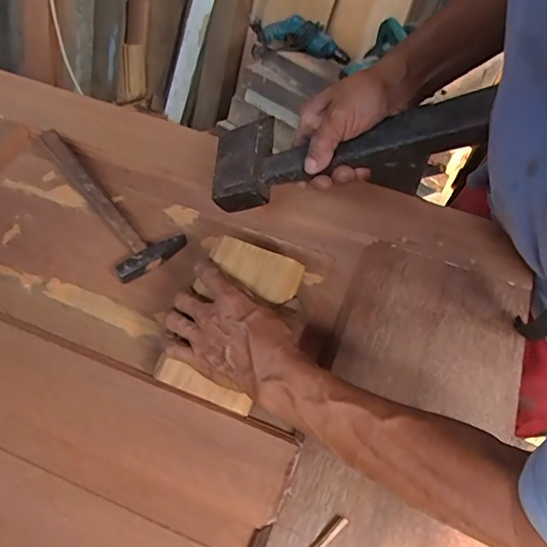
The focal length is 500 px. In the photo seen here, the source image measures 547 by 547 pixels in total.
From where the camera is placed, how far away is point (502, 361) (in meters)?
0.538

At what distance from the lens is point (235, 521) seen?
0.453m

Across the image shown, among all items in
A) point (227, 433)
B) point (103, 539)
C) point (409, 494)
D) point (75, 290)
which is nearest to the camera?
point (409, 494)

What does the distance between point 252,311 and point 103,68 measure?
1.633 m

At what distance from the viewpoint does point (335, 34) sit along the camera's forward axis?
4.782ft

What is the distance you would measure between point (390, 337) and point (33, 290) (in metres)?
0.411

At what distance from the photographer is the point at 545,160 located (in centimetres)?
34.8

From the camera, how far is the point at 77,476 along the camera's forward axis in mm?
470

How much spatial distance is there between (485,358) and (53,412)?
0.453m

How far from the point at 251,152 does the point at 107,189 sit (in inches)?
8.87

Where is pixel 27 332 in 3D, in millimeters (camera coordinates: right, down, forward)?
(-263, 63, 533)

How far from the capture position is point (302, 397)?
410 millimetres

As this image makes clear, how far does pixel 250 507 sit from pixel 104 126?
0.563 metres

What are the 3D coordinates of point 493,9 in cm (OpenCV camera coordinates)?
(20.3, -24.5, 46.1)

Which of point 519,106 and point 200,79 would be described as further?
point 200,79

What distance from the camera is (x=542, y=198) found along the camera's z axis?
37.3 centimetres

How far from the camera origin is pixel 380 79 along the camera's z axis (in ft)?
1.487

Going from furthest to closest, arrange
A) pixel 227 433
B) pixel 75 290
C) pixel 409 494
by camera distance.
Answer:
pixel 75 290
pixel 227 433
pixel 409 494

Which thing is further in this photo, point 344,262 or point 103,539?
point 344,262

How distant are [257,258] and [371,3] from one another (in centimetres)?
114.9

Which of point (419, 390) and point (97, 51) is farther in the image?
point (97, 51)

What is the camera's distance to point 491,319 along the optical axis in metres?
0.568

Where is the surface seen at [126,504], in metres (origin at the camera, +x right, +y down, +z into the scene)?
(-0.135, 0.213, 0.459)
